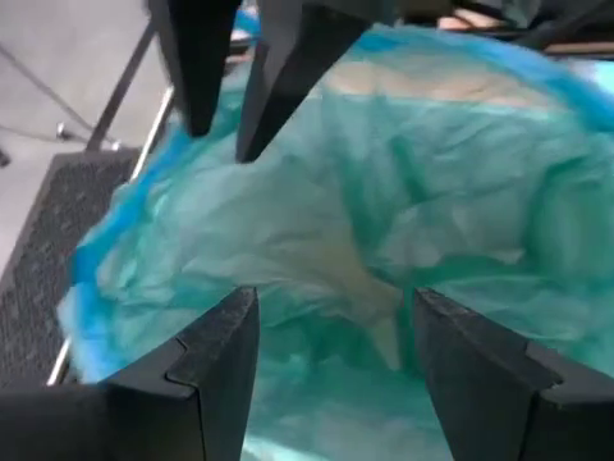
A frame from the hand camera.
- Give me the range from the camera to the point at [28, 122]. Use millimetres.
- 1943 millimeters.
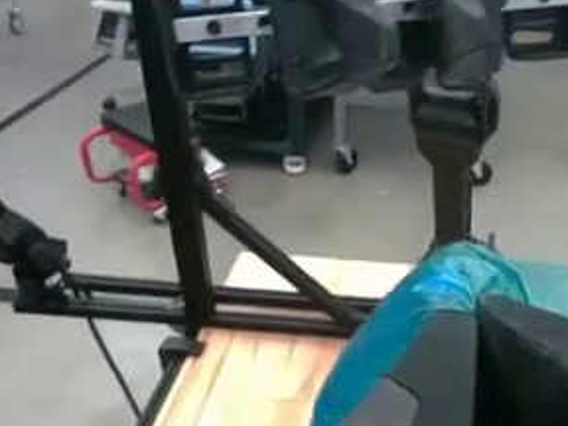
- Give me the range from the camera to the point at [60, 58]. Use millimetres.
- 4203 millimeters.
